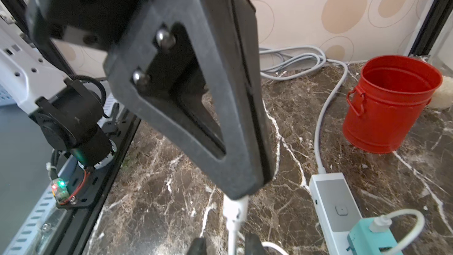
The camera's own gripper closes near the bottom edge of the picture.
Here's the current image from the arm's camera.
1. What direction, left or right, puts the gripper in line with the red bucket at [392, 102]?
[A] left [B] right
[B]
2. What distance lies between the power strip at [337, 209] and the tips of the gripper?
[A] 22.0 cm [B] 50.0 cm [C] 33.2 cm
[A]
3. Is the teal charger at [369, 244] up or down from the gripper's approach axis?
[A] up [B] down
[B]
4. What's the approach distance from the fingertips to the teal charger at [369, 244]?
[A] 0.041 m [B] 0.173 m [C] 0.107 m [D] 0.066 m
[D]
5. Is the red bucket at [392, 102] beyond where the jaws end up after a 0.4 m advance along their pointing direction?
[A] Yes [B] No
[B]
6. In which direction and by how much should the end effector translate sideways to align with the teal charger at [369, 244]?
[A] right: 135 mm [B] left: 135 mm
[A]
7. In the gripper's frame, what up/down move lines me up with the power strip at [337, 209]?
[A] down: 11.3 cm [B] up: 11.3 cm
[A]
